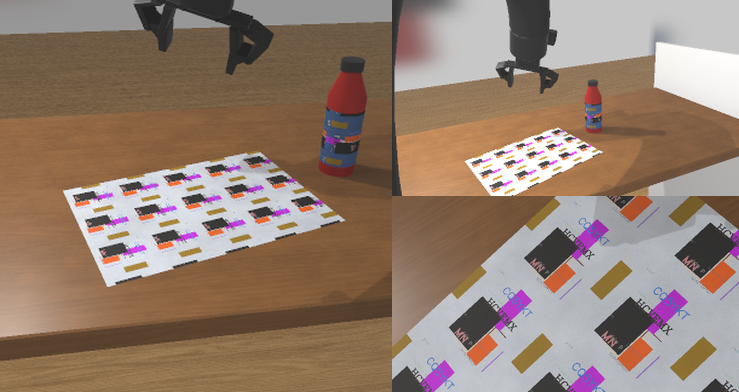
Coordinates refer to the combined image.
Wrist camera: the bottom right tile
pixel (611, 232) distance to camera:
318 millimetres
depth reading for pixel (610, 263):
313 millimetres
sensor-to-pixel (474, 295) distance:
322 millimetres
